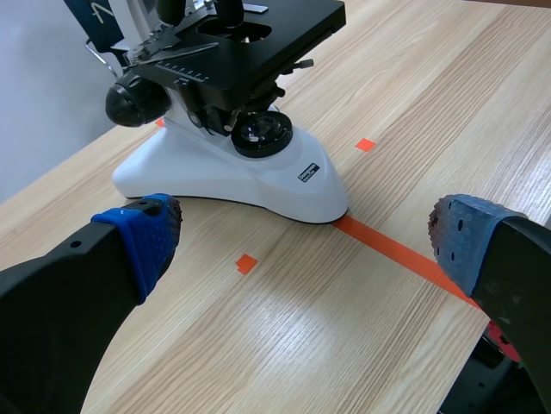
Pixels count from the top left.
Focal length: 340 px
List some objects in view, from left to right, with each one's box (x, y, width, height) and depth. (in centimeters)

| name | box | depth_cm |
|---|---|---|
| white and black microscope | [106, 0, 242, 223] | 24.4 |
| orange tape strip | [236, 254, 22, 22] | 35.5 |
| orange tape strip | [333, 216, 145, 91] | 31.2 |
| orange tape strip | [356, 139, 19, 13] | 43.0 |

